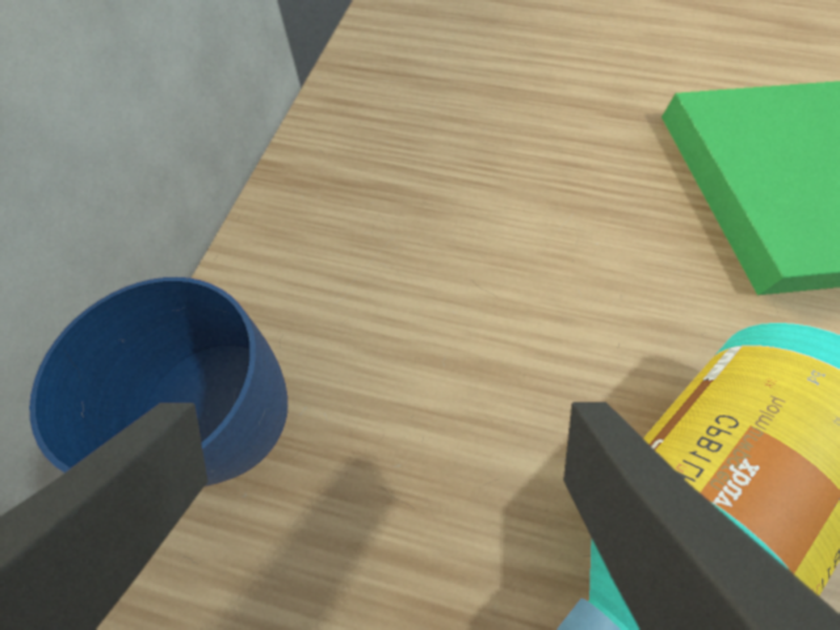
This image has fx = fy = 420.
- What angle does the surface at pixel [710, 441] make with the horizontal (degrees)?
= 43
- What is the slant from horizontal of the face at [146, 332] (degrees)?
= 87
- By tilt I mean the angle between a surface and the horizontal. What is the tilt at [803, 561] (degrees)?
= 24
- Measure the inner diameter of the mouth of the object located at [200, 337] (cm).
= 7.1
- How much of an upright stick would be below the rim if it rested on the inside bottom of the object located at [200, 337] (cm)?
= 5.4
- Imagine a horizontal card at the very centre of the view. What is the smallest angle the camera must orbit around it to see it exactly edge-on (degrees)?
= 63
